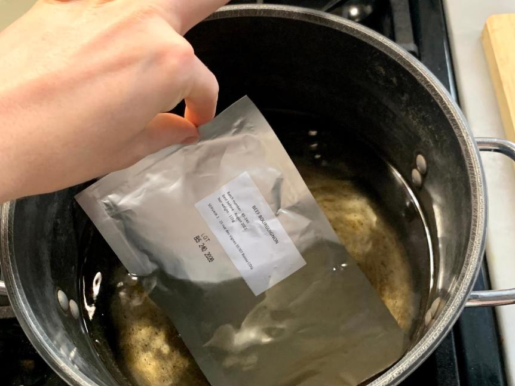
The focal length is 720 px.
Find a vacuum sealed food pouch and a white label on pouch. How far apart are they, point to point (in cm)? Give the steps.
Vacuum sealed food pouch: at (246, 269), depth ≈ 44.2 cm
White label on pouch: at (251, 234), depth ≈ 44.3 cm
Gap in the image plane ≈ 2.2 cm
Depth gap = 44.3 - 44.2 = 0.1 cm
Total distance = √(gap in the image plane² + depth gap²) = √(2.2² + 0.1²) = 2.2 cm
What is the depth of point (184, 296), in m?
0.441
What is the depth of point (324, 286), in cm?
44.4
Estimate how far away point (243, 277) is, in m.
0.443
